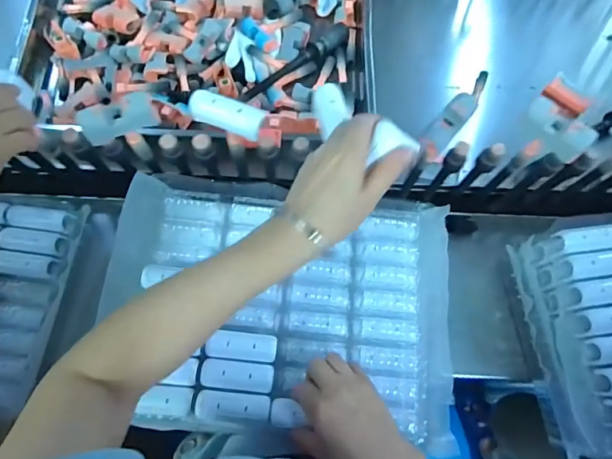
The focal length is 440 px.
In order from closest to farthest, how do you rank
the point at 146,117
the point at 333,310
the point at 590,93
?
the point at 146,117
the point at 333,310
the point at 590,93

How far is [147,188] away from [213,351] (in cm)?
21.1

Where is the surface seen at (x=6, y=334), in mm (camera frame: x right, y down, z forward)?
(-371, 130, 550)

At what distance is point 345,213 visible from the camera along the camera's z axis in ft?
1.14

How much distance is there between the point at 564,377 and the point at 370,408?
0.904 feet

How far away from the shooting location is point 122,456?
0.966ft

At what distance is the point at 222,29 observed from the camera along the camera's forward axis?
745 millimetres

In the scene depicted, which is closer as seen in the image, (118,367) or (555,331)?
(118,367)

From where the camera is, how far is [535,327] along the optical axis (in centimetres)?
57.1

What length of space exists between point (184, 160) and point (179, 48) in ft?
1.02

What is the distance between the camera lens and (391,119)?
3.784ft

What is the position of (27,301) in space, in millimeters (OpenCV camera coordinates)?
(-355, 92, 565)

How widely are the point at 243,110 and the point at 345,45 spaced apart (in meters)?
0.43

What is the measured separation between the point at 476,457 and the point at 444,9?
1189mm

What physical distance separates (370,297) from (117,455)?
31.4 centimetres

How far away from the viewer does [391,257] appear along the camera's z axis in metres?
0.55

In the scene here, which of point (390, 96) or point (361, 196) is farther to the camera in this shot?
point (390, 96)

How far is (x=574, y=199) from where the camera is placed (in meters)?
0.63

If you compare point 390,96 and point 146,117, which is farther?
point 390,96

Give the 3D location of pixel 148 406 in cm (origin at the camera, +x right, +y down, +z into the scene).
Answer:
(-17.0, 19.1, 47.9)

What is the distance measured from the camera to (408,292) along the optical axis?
0.53m

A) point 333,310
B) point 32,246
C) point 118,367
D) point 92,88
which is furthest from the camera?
point 92,88

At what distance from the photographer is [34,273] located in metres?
0.57
